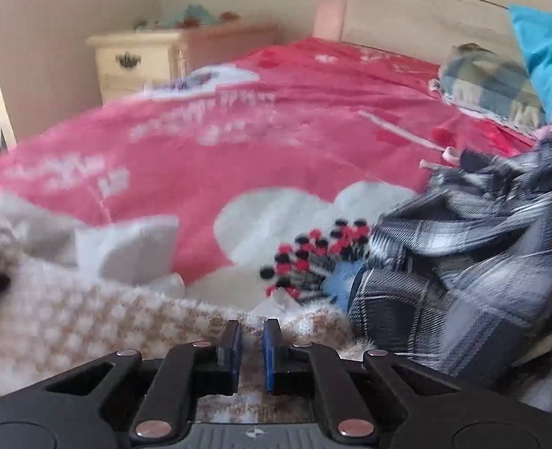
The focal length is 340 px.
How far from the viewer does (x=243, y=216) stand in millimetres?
261

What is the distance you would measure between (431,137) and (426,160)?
0.242 feet

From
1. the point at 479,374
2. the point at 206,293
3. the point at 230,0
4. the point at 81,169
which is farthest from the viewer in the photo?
the point at 230,0

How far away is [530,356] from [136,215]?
266 mm

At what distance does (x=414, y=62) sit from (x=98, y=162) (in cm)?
67.2

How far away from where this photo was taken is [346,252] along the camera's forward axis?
0.230 metres

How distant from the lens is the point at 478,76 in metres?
0.463

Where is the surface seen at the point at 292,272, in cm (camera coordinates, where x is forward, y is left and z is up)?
(21.6, -1.1, -3.0)

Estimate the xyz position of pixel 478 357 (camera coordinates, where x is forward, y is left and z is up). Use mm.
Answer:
(100, -72, -45)

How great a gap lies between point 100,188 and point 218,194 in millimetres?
111

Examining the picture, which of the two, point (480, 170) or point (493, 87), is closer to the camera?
point (480, 170)

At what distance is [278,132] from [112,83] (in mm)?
914

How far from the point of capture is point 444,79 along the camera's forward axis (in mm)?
510

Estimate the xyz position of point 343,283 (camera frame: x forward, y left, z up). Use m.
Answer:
(0.207, -0.042, -0.036)

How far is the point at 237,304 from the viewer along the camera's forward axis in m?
0.188

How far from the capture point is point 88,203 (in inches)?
10.50

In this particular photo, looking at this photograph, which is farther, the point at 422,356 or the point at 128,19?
the point at 128,19

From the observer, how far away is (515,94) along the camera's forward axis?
0.426m

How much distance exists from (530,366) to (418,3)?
2.688ft

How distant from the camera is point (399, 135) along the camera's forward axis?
1.265 feet

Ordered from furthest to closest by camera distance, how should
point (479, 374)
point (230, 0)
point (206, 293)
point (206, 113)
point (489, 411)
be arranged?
point (230, 0), point (206, 113), point (206, 293), point (479, 374), point (489, 411)

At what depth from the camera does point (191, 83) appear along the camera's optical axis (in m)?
0.521

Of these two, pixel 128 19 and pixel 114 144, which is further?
pixel 128 19
